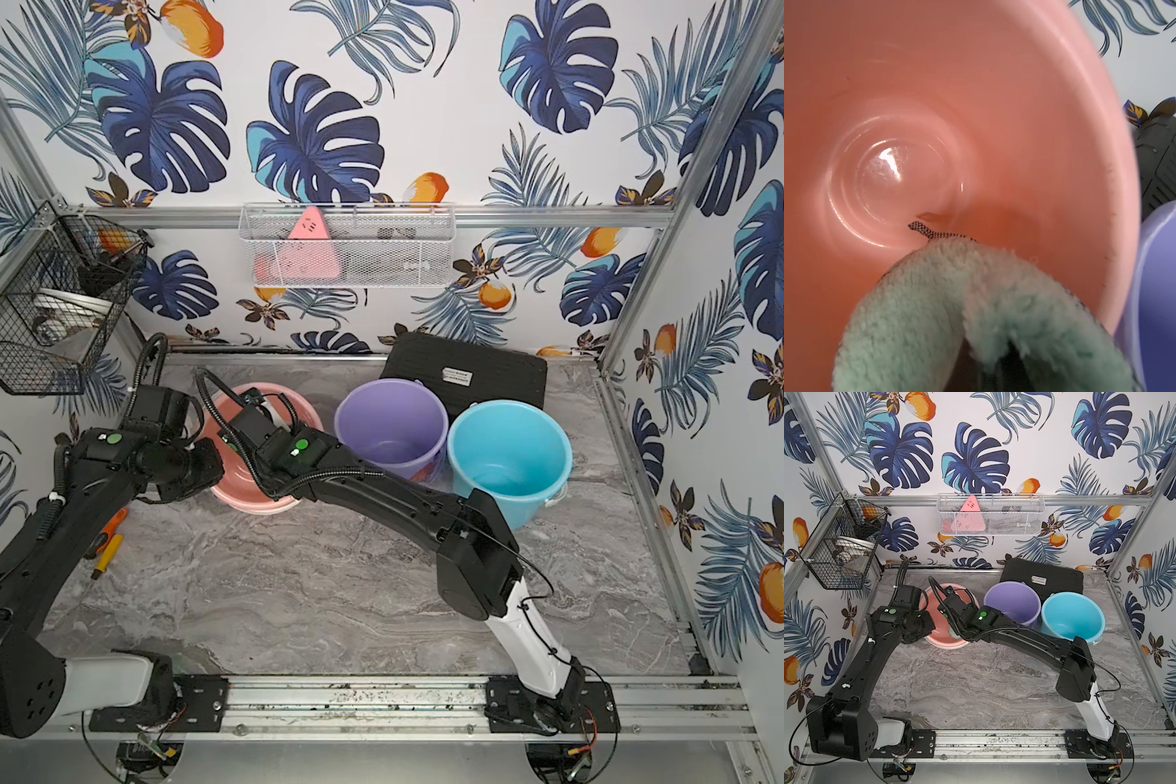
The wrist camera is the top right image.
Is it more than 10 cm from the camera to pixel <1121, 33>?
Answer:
Yes
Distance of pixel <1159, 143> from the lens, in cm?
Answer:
33.6 cm
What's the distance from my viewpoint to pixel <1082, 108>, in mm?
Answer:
69 mm
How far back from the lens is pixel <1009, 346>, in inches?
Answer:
2.7 in
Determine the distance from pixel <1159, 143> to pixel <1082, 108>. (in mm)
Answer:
373 mm
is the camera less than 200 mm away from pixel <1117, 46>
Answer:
No
